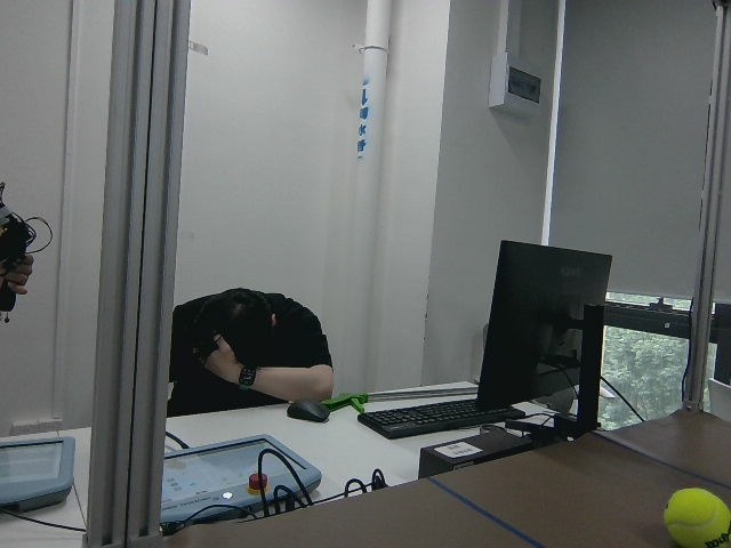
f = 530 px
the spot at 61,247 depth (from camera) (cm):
210
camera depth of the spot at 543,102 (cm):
271
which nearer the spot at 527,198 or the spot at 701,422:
spot at 701,422
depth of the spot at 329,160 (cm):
269
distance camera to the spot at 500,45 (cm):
250
